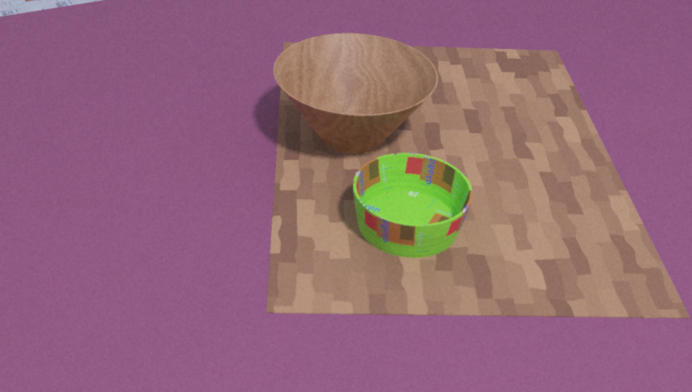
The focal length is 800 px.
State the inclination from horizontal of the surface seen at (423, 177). 80°
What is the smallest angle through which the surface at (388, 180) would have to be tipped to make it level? 79°
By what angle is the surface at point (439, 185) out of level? 80°
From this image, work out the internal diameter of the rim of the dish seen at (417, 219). 6.3 centimeters
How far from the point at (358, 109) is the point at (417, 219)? 11.3 centimeters
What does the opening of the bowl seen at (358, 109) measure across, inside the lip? 10.0 centimeters
